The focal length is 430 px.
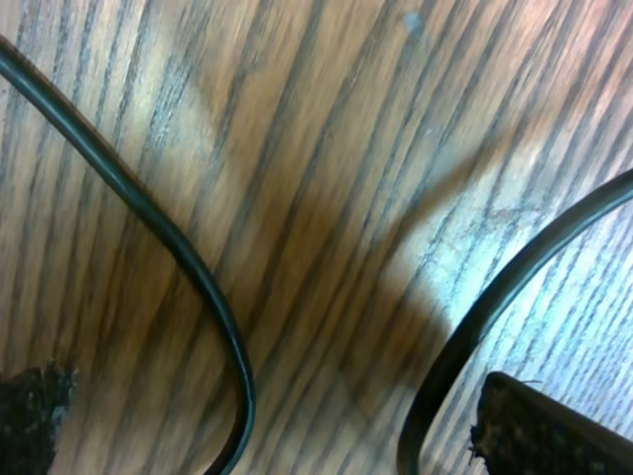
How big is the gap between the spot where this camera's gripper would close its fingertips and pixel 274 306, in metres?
0.019

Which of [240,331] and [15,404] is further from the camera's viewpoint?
[240,331]

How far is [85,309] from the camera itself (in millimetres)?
92

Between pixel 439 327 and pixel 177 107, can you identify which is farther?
pixel 439 327

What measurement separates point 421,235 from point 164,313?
0.061m

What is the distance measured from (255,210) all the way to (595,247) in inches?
3.15

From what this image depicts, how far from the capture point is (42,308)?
0.090m

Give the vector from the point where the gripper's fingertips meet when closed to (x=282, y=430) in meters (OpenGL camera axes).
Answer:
(0.001, -0.015, -0.014)

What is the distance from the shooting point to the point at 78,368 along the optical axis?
0.313 ft

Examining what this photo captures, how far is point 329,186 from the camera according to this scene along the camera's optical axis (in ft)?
0.307

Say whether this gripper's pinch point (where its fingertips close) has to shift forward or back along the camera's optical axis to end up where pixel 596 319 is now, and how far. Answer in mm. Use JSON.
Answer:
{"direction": "forward", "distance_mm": 18}

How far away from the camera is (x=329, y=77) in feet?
0.288

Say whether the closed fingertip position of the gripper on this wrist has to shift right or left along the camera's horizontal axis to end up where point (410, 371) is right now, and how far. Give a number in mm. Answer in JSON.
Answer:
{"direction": "right", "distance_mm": 33}

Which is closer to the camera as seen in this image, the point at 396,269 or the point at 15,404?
the point at 15,404

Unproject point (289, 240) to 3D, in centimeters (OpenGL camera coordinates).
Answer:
(-0.6, -0.1, -9.5)

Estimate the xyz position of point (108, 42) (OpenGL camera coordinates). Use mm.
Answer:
(-41, 38, -79)

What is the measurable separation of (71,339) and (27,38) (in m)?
0.064

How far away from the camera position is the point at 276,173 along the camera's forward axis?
0.298ft

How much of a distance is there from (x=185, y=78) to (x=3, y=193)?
1.79 inches

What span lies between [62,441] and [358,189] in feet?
0.310

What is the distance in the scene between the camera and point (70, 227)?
0.285ft

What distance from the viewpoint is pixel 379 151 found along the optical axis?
0.093 metres

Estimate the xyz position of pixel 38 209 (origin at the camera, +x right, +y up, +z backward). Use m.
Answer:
(-0.059, 0.006, -0.085)

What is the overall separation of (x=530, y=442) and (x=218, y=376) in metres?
0.066

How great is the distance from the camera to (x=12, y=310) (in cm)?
9.0
